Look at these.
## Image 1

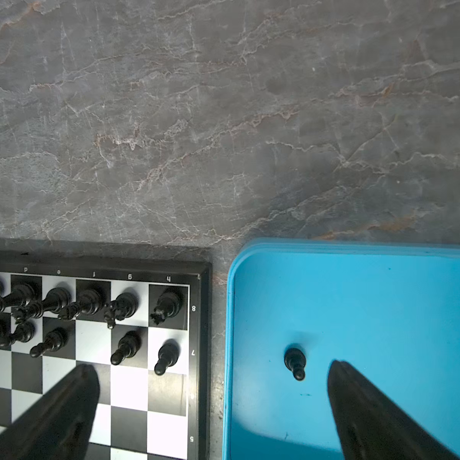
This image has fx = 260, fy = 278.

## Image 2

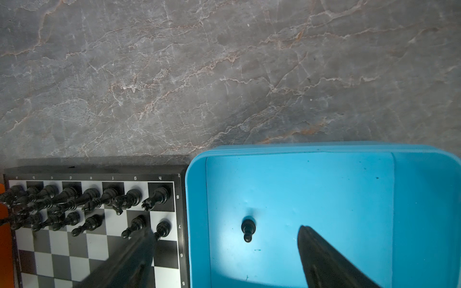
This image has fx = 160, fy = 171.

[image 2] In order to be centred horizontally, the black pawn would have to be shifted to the right.
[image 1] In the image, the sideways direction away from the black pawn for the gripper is right.
